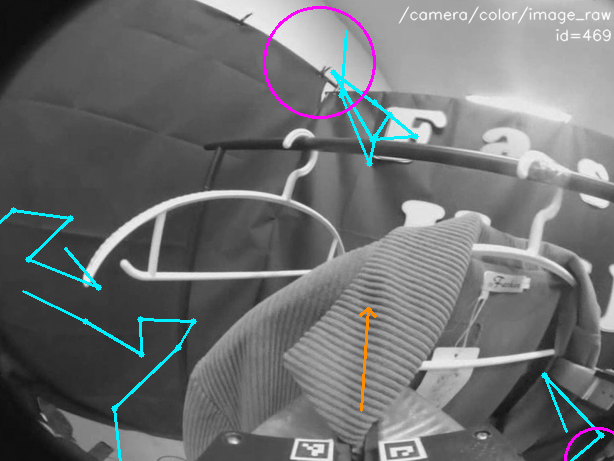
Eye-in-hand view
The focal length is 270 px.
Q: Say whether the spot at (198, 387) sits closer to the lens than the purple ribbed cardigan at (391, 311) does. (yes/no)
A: No.
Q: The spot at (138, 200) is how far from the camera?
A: 78.3 centimeters.
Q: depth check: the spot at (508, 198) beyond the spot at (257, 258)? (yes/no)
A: No.
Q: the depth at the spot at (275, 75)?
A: 116.5 centimeters.
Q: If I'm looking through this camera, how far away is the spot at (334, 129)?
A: 132.4 centimeters.
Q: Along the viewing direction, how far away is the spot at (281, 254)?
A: 120.0 centimeters.
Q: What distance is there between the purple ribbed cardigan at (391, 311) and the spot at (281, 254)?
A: 111.3 centimeters.
